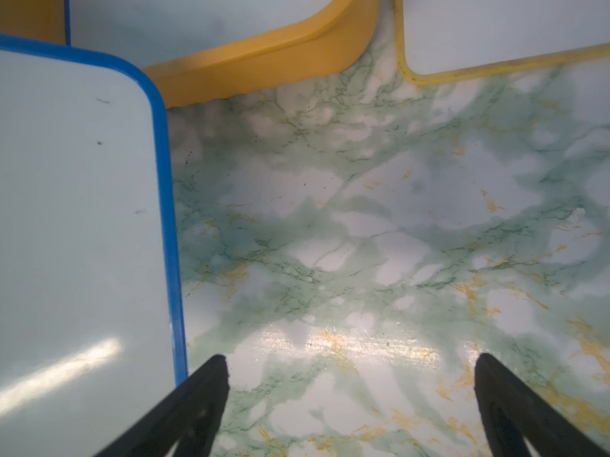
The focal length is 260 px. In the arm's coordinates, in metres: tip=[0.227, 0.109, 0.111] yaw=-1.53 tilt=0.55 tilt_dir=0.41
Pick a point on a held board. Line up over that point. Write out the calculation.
Held board: pixel (63, 217)
Where the gripper would land: (370, 302)
Offset right in the picture ≈ -0.122 m
Offset up in the picture ≈ 0.053 m
Picture right, in the arm's axes = (cos(yaw), sin(yaw)) = (cos(-1.53), sin(-1.53)) = (0.041, -0.999)
Picture up, in the arm's axes = (-sin(yaw), cos(yaw)) = (0.999, 0.041)
Move = offset right * picture right + offset up * picture up = -0.122 * (0.041, -0.999) + 0.053 * (0.999, 0.041) = (0.048, 0.124) m
New position = tip + move = (0.227, 0.109) + (0.048, 0.124) = (0.275, 0.233) m
Length of the move = sqrt(0.048^2 + 0.124^2) = 0.133 m
Lined up already (within 0.02 m)? 0.133 >= 0.02, so no
